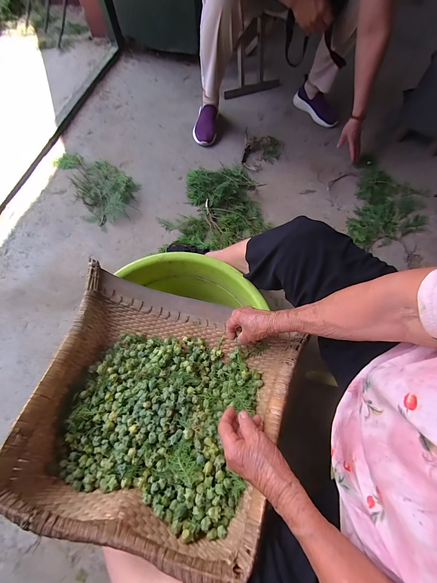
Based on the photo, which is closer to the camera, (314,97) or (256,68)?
(314,97)

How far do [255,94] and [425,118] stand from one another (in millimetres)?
754

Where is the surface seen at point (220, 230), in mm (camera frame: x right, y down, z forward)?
(7, -213, 851)

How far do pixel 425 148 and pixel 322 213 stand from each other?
22.10 inches

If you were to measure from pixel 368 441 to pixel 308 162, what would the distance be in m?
1.083

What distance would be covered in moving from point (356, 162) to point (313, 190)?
0.237 metres

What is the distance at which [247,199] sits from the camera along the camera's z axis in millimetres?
918

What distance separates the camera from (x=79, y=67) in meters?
1.211

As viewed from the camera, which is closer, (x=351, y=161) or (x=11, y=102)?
(x=351, y=161)

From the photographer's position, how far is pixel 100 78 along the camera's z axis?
121.6 centimetres

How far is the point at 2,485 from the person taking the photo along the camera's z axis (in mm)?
328

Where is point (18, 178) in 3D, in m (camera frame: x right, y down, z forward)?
(-0.776, -0.440, 0.948)

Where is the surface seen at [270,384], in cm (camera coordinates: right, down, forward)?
(9.9, 17.8, 46.4)

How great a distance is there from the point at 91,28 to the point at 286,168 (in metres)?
1.359

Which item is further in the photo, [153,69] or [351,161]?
[153,69]

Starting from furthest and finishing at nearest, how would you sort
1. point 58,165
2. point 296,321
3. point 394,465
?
1. point 58,165
2. point 296,321
3. point 394,465

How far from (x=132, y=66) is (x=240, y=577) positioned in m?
1.853

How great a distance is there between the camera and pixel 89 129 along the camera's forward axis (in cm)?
106.5

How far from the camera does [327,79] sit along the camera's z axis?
98.9 cm

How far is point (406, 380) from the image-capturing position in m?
0.251

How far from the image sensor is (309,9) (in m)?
0.729

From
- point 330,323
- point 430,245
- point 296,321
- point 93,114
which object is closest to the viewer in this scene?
point 330,323

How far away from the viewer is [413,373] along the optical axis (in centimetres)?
25.2
